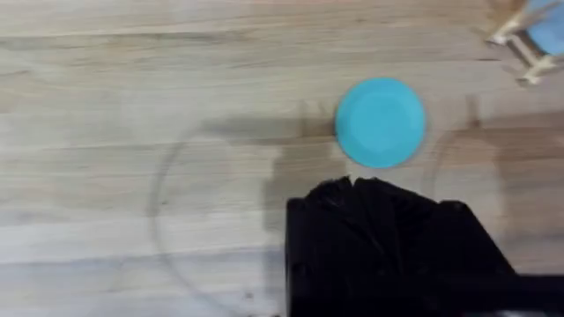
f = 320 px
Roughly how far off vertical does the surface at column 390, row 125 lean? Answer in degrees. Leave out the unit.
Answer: 88
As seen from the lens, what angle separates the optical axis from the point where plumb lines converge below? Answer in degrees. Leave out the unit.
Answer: 3
